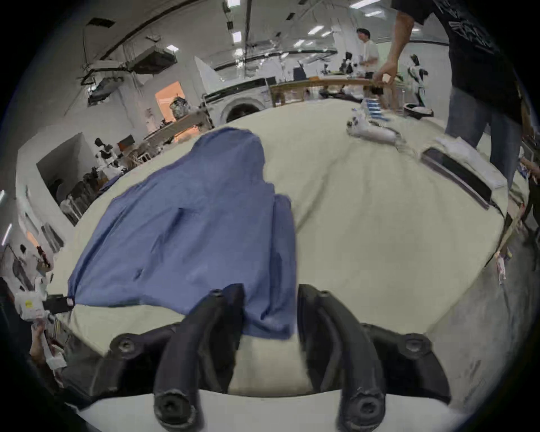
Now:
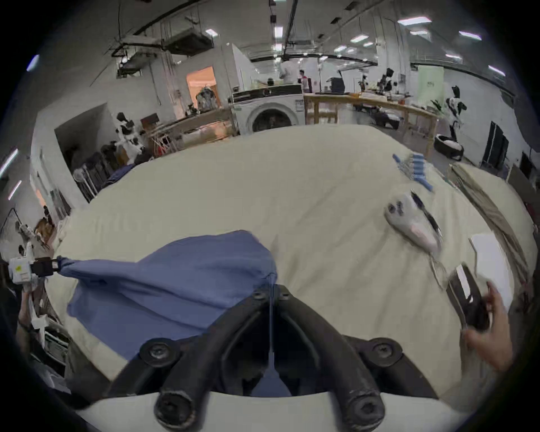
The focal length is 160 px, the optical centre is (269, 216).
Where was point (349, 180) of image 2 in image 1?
[313, 125]
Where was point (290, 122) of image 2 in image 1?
[259, 110]
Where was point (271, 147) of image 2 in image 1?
[243, 125]
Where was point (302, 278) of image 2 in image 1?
[281, 177]
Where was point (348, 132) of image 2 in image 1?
[312, 104]
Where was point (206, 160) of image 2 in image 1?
[186, 148]
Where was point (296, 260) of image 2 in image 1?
[273, 170]
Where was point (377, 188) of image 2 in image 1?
[339, 124]
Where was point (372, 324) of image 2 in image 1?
[364, 192]
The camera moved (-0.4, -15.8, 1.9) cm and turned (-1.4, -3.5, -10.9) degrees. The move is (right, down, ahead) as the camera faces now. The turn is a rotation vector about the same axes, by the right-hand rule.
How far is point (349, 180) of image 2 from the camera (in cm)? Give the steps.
Same point in image 1: (313, 125)
Lens distortion: too large to triangulate
Depth by eye ≈ 38.9 cm
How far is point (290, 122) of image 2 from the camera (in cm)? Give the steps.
Same point in image 1: (259, 110)
Lens distortion: too large to triangulate
Depth by eye ≈ 126.6 cm
